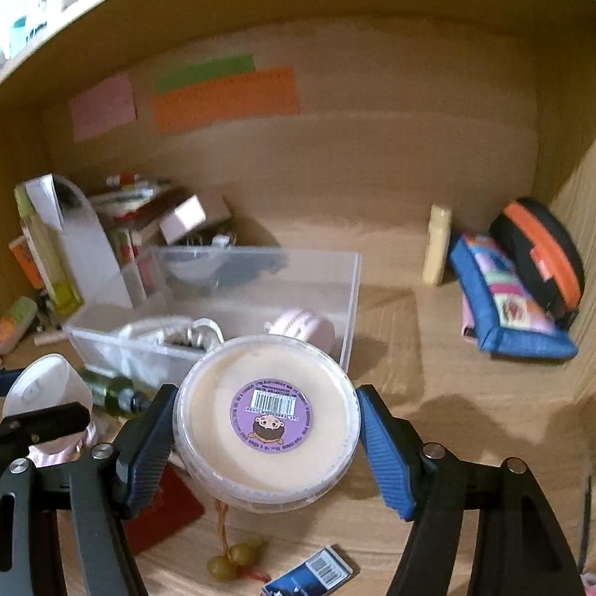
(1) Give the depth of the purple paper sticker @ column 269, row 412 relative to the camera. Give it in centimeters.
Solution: 10.6 centimeters
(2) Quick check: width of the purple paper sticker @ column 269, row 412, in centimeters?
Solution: 2.9 centimeters
